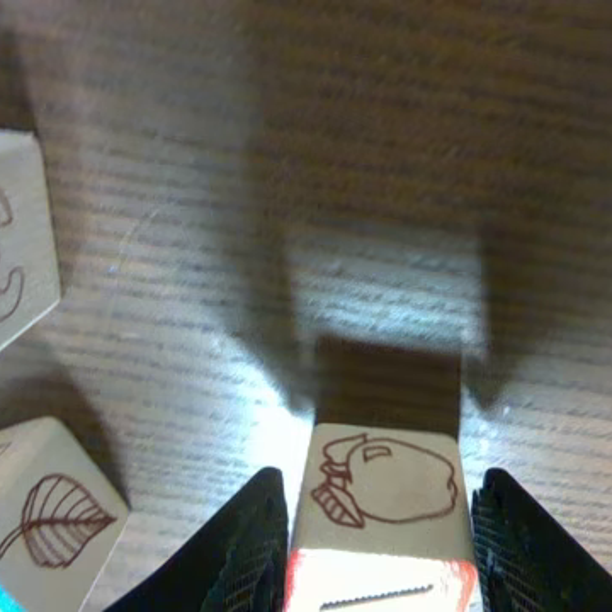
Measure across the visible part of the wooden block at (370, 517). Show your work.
True span ≈ 2.7 cm
Endpoints: (296, 517), (468, 517)
Span in pixels = 468 − 296 = 172 px
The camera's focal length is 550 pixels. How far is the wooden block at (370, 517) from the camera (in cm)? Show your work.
Depth = focal length × true span ÷ span in pixels = 550 × 2.7 ÷ 172 = 8.6 cm
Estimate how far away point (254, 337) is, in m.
0.099
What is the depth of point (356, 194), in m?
0.088
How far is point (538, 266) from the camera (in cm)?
9.2
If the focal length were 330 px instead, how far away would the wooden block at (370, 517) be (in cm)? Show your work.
Depth = focal length × true span ÷ span in pixels = 330 × 2.7 ÷ 172 = 5.2 cm
